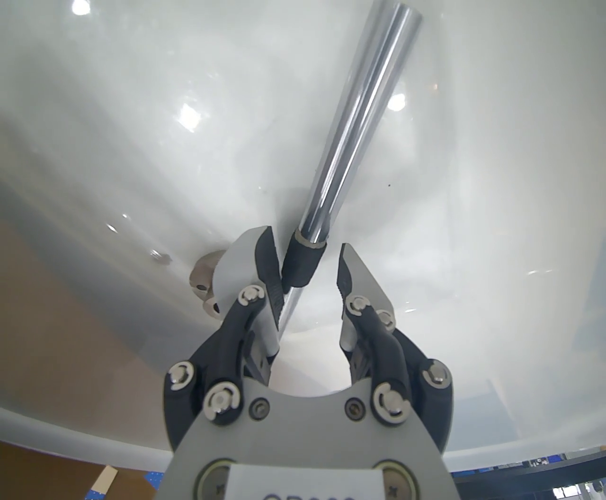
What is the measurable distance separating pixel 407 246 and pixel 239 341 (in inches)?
5.18

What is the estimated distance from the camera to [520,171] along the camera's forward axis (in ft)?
0.393

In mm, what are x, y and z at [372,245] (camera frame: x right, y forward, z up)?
(54, 159, 5)

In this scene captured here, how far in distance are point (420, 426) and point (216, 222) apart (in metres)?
0.134

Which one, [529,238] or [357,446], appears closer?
[357,446]

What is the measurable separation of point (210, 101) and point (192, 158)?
3.0 centimetres

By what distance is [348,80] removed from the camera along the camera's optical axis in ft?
0.315

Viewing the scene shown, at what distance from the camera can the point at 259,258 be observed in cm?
11.4

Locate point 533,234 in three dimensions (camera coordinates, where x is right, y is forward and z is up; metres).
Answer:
(0.168, 0.149, 0.012)

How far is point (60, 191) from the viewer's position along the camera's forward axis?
0.119 meters

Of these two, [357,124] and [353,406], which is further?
[357,124]

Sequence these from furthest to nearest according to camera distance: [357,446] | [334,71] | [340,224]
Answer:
1. [340,224]
2. [334,71]
3. [357,446]

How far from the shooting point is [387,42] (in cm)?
8.3

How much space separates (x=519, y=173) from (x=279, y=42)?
144 millimetres

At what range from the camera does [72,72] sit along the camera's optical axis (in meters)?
0.090

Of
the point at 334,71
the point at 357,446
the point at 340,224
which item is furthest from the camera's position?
the point at 340,224

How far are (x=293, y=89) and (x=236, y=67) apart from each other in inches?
1.03

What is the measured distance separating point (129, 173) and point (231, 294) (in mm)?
92

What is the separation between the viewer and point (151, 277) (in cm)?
15.3

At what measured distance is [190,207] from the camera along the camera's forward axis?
0.135 metres

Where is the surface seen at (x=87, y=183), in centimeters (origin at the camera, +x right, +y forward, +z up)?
(-12.1, 12.5, 4.0)

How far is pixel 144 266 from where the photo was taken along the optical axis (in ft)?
0.492

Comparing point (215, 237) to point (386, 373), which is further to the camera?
point (215, 237)
